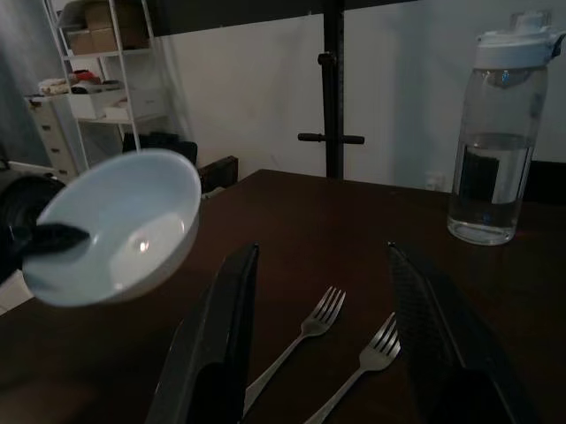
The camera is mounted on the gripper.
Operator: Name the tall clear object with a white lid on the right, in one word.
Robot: Bottle
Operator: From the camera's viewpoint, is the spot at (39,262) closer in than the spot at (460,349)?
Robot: no
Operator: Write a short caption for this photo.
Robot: Bowl held above a dark table
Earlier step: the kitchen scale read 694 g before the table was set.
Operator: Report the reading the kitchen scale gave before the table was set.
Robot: 694 g
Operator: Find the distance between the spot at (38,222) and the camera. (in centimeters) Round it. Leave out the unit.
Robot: 31
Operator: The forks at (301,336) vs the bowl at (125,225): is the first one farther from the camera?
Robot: no
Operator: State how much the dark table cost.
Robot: I can't tell the table's price from a photo.
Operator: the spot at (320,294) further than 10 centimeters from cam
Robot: yes
